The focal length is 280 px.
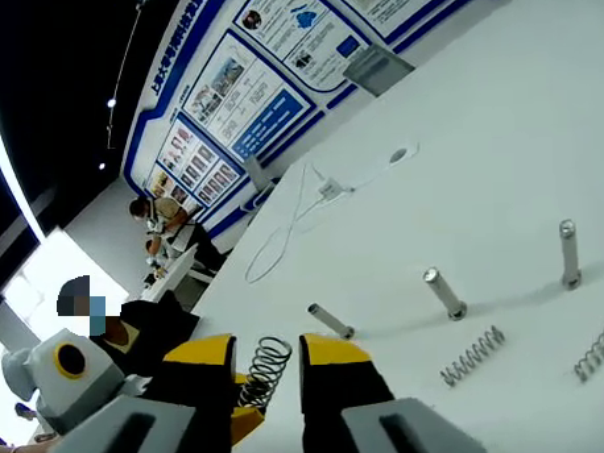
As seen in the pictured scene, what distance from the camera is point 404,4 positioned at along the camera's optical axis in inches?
55.22

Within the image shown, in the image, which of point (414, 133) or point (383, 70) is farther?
point (383, 70)

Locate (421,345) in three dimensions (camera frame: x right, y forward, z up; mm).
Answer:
(103, 204, -101)

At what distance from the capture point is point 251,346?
16.06 inches

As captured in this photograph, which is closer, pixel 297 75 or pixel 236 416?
pixel 236 416

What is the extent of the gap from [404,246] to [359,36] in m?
2.033

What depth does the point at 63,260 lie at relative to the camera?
3.192 m

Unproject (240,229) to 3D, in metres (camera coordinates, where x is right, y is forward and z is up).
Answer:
(-0.904, 4.033, -0.053)

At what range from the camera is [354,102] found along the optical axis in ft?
7.022

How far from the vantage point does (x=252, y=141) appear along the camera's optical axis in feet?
9.169

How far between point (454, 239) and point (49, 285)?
493.6cm

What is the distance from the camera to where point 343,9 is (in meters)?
1.575

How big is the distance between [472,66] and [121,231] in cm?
499.0

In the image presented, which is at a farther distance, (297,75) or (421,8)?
(297,75)

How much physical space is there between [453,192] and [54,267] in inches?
194.86

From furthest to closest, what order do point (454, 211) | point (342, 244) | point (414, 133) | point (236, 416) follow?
point (414, 133) > point (342, 244) > point (454, 211) > point (236, 416)

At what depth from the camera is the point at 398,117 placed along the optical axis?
0.639 m

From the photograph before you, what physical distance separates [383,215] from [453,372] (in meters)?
0.272

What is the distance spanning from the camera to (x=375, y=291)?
30.2 centimetres

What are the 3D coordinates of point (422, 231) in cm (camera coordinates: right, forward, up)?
(14.4, 30.9, -0.7)

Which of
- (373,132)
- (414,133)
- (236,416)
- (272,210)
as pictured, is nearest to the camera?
(236,416)

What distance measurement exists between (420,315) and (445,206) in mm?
142

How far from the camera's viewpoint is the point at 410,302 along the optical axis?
250mm
